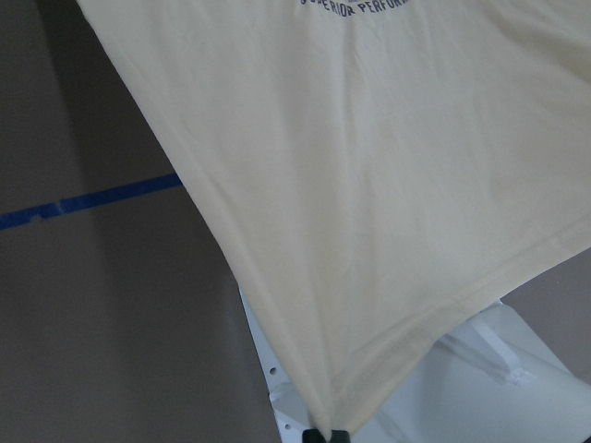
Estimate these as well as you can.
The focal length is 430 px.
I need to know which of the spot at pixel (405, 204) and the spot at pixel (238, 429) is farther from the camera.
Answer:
the spot at pixel (238, 429)
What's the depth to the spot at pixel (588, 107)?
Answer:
around 38.0 centimetres
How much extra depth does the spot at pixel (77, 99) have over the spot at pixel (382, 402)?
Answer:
around 10.4 centimetres
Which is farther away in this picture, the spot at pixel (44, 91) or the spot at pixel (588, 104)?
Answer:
the spot at pixel (588, 104)
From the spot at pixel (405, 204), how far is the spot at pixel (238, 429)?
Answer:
around 24.0 centimetres
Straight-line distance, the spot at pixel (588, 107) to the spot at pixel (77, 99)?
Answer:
around 41.7 centimetres
